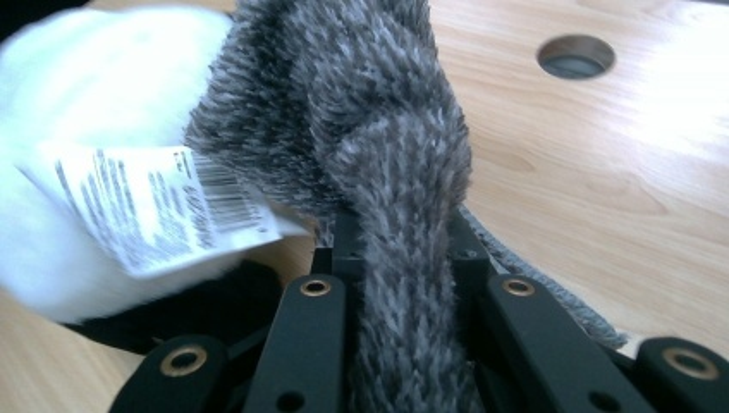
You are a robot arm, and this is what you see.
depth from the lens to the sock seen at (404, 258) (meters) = 0.073
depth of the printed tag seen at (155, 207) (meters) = 0.109
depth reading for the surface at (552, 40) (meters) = 0.277
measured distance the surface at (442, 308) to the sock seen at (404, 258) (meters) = 0.012
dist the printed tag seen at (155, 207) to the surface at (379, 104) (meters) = 0.073
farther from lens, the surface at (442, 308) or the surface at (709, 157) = surface at (709, 157)
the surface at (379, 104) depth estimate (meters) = 0.082
